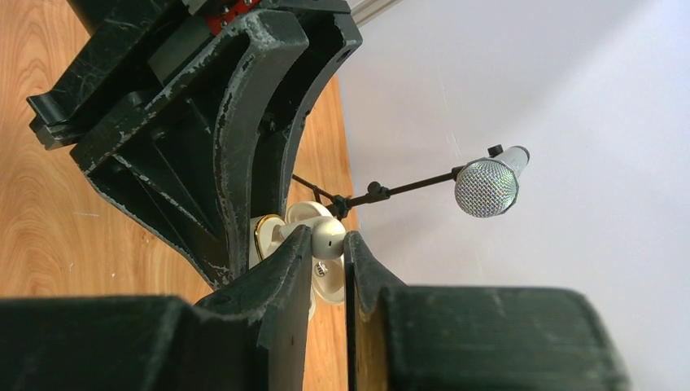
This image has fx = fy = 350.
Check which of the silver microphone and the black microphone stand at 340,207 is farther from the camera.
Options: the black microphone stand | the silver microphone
the black microphone stand

